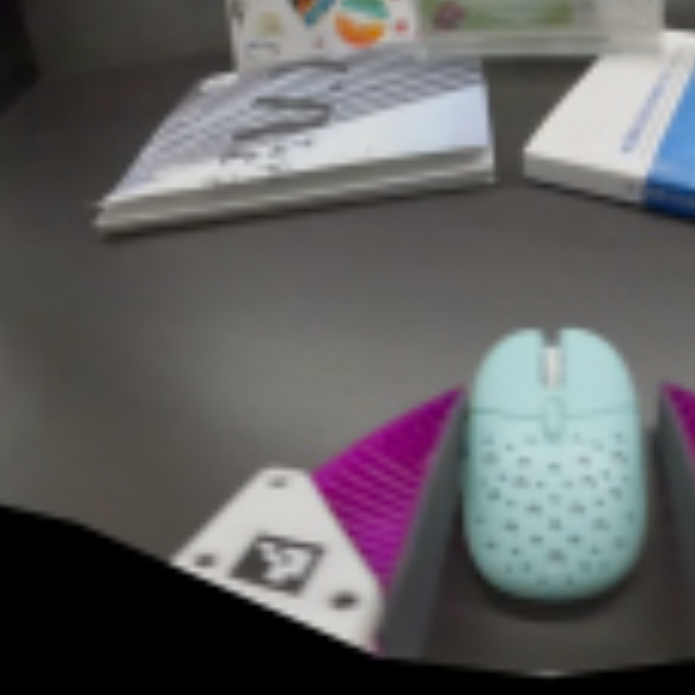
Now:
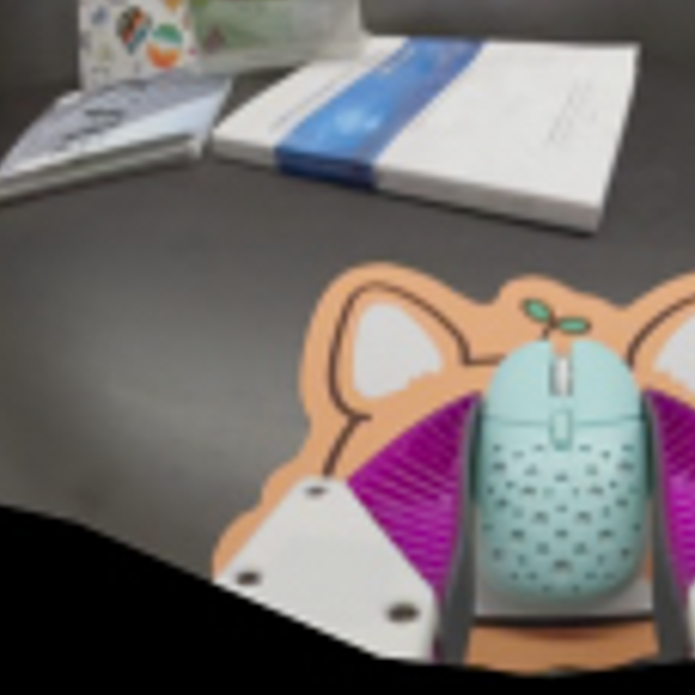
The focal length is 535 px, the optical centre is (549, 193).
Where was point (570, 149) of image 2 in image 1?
out of view
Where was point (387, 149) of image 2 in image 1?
out of view
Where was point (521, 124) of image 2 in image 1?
out of view
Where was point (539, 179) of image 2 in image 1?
out of view
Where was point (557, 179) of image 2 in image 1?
out of view
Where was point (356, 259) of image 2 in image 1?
out of view
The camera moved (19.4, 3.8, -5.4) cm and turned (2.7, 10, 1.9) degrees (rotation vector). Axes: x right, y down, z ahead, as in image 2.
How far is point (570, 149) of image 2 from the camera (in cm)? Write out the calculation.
In image 1: out of view, so can't triangulate
Depth by eye ≈ 35.1 cm
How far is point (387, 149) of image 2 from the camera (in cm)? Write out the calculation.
In image 1: out of view, so can't triangulate
Depth by eye ≈ 34.1 cm
